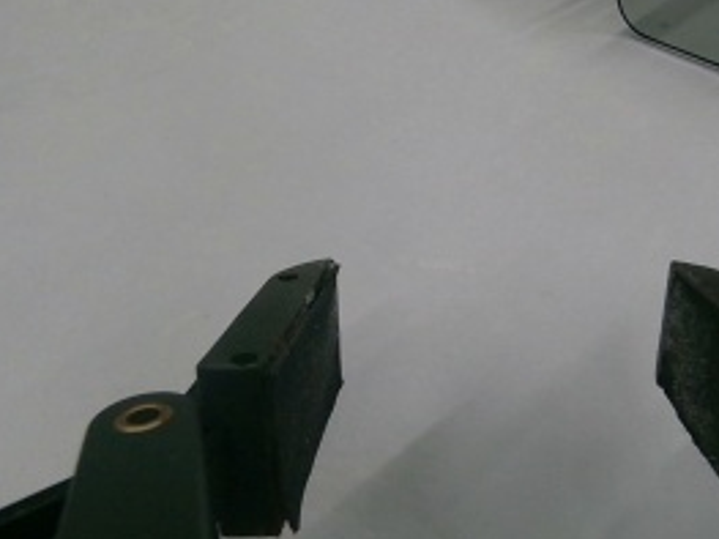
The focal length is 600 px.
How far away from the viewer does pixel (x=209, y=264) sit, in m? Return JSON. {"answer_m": 0.164}
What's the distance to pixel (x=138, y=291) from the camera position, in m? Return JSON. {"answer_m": 0.162}
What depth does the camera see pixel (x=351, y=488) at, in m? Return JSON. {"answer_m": 0.118}
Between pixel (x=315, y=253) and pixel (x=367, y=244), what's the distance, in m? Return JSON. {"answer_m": 0.014}
